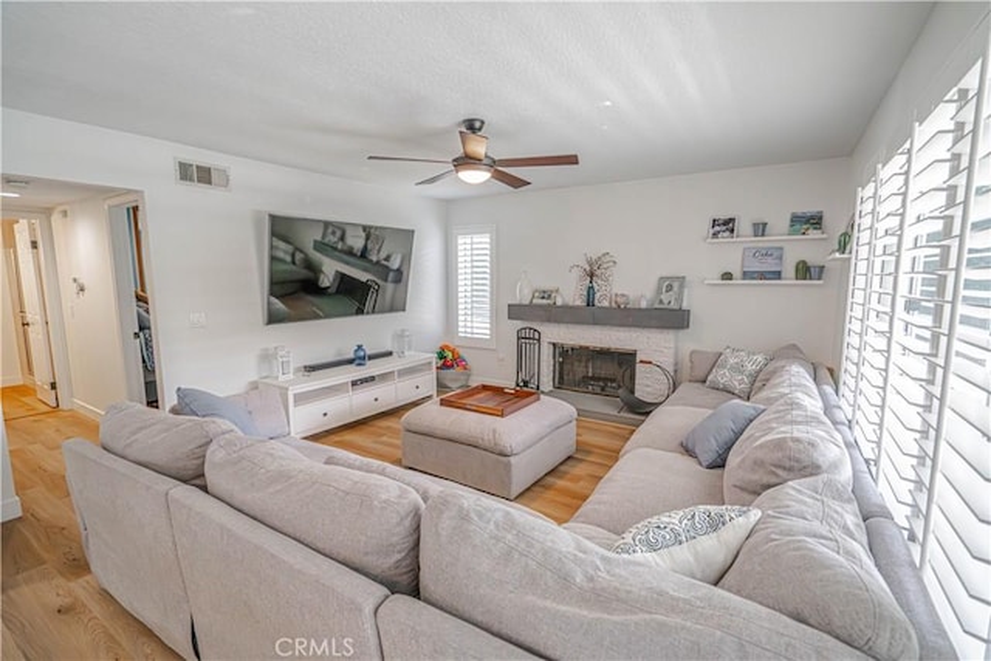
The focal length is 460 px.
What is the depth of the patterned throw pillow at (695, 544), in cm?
112.9
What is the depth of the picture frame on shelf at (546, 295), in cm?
541.8
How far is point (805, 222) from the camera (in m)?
4.027
